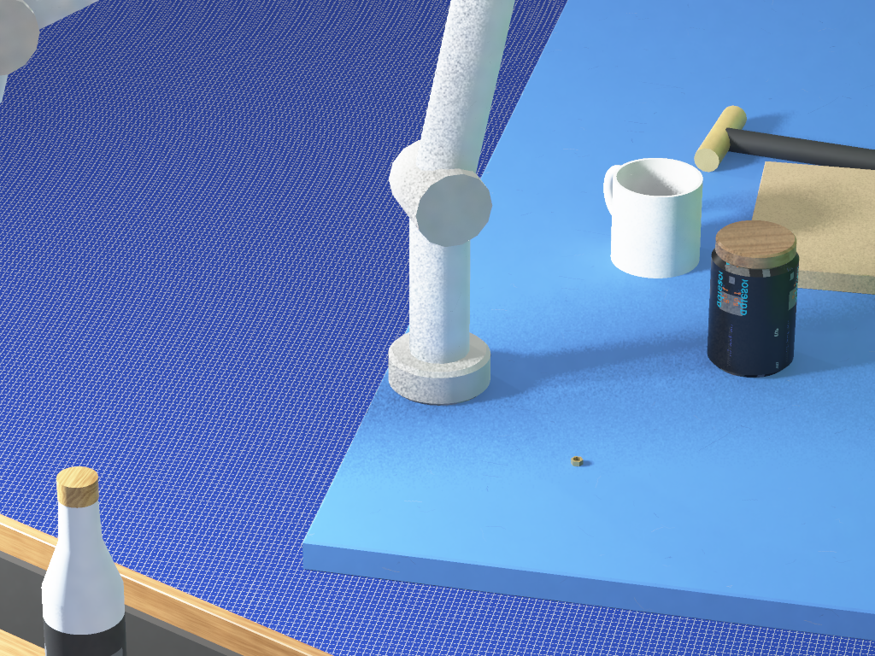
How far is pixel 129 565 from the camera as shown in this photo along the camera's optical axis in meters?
4.504

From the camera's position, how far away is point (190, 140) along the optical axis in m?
5.558

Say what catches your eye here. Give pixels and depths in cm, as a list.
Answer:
- mug (654, 216): 356.1 cm
- jar (753, 299): 337.4 cm

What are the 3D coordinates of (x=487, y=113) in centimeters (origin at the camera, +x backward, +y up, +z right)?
(-327.2, 19.1, 4.4)

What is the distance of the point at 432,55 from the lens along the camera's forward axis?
5.833m

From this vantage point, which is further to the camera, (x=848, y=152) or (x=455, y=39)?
(x=848, y=152)

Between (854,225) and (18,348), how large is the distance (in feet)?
5.454

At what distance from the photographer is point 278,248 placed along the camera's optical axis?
524.8 cm

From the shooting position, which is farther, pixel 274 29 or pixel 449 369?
pixel 274 29

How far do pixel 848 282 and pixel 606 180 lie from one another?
26.7 cm

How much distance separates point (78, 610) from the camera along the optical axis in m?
2.677

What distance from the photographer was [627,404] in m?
3.375

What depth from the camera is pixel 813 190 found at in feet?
12.191

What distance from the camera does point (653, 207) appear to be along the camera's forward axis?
11.669ft

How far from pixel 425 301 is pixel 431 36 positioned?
8.517ft

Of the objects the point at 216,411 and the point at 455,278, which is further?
the point at 216,411

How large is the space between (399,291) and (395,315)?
0.231ft

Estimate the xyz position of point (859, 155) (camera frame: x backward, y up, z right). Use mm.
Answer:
(-3786, 178, 433)
